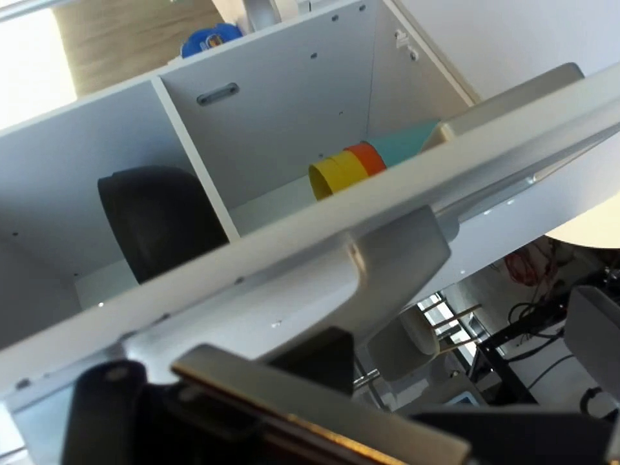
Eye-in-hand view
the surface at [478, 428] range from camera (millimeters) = 73
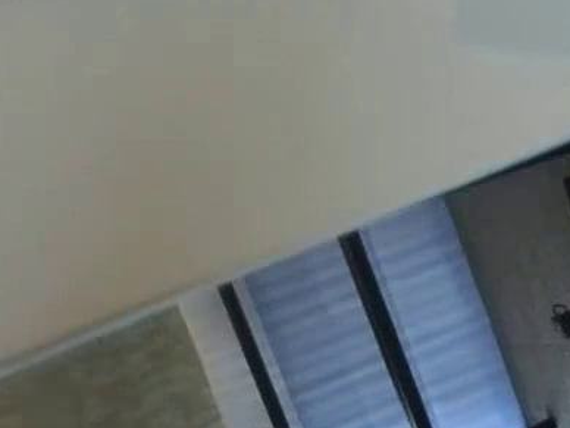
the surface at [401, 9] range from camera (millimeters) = 162
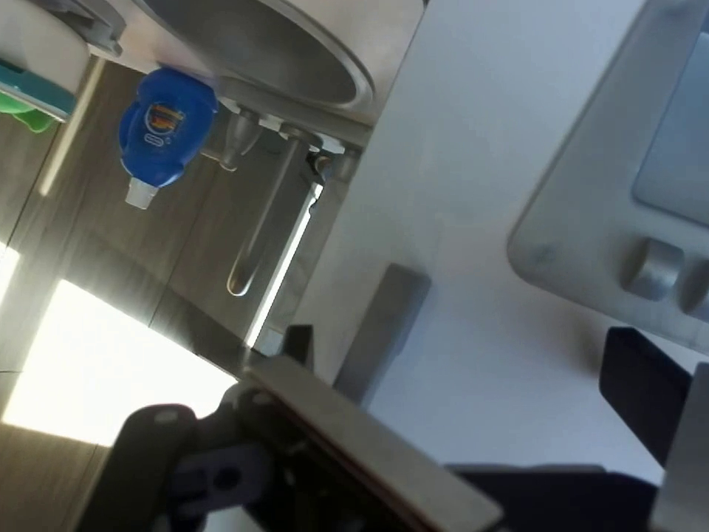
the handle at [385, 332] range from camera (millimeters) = 151
